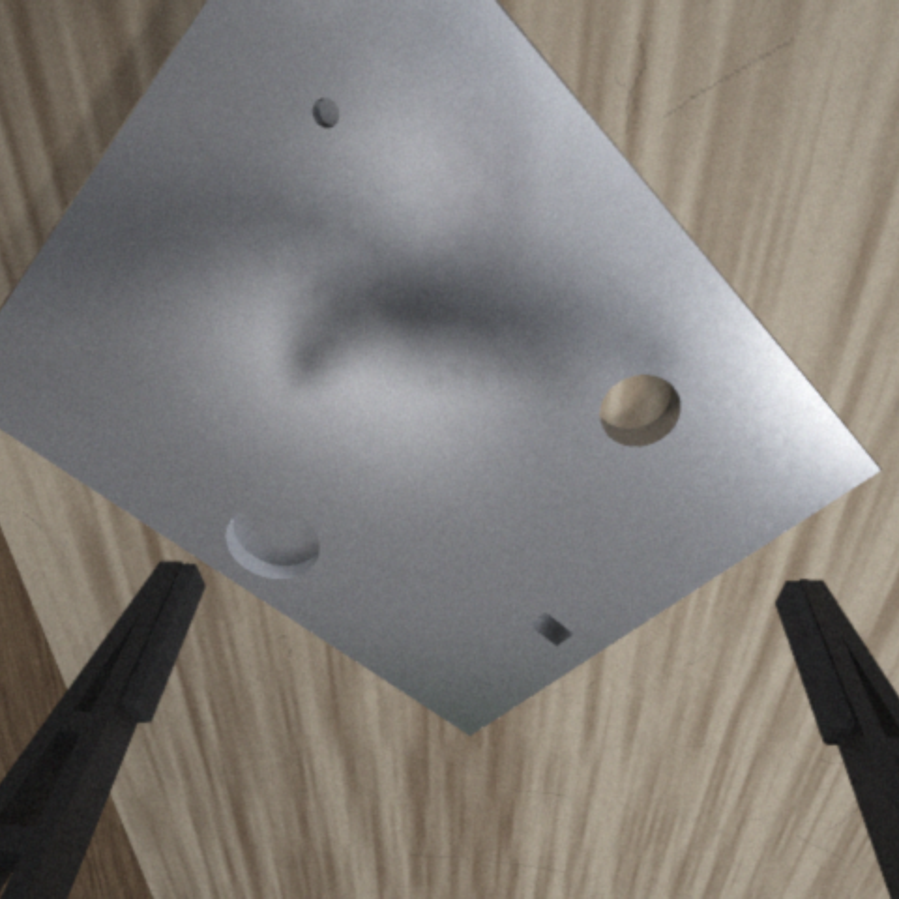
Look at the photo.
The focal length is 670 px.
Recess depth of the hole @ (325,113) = 0.2 inches
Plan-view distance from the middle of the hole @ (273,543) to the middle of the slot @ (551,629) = 2.9 inches
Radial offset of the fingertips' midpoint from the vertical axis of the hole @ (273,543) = 2.3 inches
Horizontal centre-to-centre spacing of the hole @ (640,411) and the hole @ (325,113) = 3.2 inches
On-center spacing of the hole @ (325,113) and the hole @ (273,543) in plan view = 3.7 inches
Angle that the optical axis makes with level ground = 60 deg
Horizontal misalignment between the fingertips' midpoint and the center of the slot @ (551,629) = 2.2 inches
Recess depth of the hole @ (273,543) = 0.2 inches
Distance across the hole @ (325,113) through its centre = 0.2 inches
